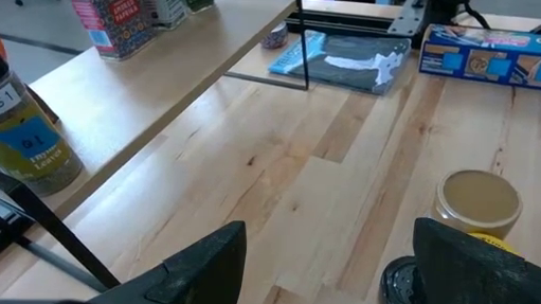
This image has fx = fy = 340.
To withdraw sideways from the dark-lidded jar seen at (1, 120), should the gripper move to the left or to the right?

right

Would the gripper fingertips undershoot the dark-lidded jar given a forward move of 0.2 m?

nope

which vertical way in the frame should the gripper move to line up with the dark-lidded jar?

up

